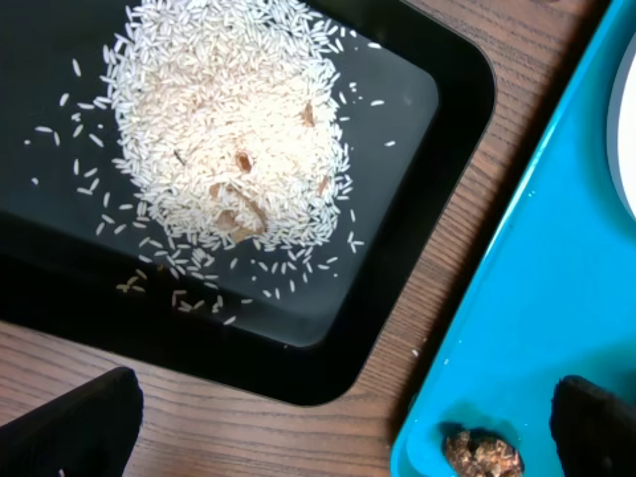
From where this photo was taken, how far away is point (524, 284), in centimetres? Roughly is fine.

25 centimetres.

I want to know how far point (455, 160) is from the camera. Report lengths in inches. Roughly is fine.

8 inches.

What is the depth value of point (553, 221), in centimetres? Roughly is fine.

24 centimetres.

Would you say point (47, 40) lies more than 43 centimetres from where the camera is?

Nope.

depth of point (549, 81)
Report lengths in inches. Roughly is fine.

9 inches.

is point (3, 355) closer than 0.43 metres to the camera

Yep.

